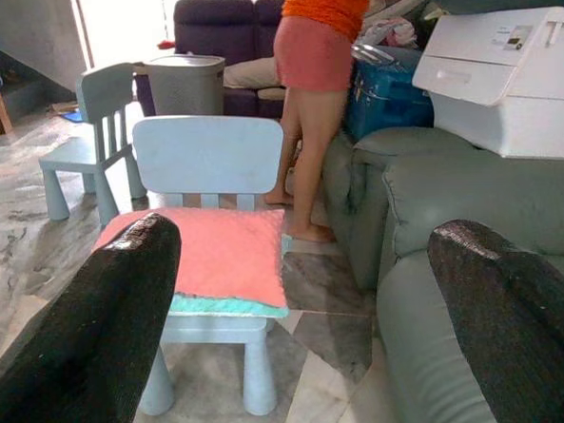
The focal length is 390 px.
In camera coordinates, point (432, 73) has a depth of 103.6 centimetres.
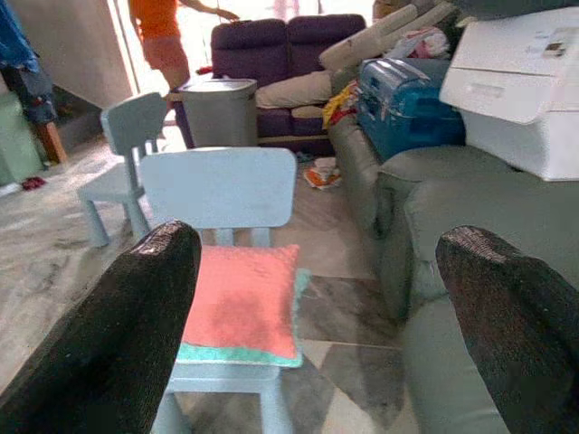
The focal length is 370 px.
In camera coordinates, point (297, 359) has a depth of 70.1 centimetres.
